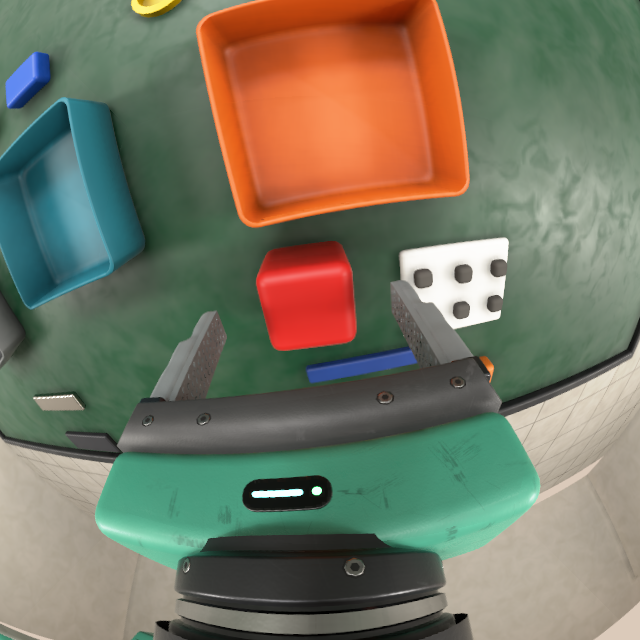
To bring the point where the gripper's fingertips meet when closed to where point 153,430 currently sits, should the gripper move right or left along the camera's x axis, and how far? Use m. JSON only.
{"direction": "left", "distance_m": 0.040}

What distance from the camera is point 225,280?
211 millimetres

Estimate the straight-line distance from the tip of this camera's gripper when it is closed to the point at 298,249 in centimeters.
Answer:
4.5

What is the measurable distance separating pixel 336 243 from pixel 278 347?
0.079 m

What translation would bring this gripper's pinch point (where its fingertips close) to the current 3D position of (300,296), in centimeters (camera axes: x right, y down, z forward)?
(-0.2, -0.8, -0.6)

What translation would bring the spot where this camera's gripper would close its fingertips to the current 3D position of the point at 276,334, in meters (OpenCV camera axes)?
(-0.017, 0.014, 0.007)

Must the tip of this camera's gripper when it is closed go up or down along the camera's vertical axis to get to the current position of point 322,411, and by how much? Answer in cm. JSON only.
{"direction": "down", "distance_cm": 2.9}

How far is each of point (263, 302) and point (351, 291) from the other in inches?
2.01

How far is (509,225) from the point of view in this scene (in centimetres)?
19.4

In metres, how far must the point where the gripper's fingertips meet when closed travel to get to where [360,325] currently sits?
0.085

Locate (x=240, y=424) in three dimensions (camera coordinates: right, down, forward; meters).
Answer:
(-0.021, 0.028, 0.070)

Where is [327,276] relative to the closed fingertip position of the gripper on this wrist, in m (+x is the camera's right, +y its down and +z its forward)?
(0.013, -0.018, -0.011)

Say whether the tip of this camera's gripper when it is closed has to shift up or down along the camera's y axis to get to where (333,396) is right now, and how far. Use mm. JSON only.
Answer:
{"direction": "down", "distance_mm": 26}

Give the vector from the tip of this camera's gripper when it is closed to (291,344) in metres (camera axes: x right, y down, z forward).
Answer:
(-0.009, 0.021, 0.011)

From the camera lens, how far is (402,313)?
0.139 meters

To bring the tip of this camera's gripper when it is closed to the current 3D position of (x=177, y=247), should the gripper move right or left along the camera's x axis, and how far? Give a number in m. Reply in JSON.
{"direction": "left", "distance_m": 0.099}

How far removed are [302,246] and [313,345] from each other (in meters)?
0.067

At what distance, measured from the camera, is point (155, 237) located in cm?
18.8

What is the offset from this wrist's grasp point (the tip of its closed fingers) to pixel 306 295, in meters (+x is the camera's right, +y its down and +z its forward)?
(0.001, -0.008, -0.006)

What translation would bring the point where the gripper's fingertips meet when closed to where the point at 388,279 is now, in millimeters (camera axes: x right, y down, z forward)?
(62, -26, 52)
